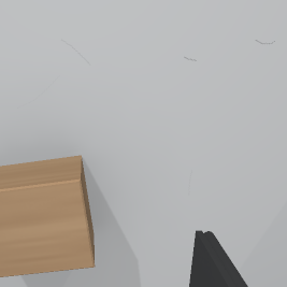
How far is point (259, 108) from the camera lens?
163 mm

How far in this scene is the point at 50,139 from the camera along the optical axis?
0.157 m

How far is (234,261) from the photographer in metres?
0.184

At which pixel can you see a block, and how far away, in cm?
(33,217), 14.1 cm

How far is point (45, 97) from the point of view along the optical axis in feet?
0.499

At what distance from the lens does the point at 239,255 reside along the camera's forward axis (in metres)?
0.183

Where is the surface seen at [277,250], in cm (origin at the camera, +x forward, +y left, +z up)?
(18.4, -5.3, -4.3)

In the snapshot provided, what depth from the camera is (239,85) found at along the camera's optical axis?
160 mm

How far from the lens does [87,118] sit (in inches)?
6.17

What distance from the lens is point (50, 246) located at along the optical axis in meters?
0.145
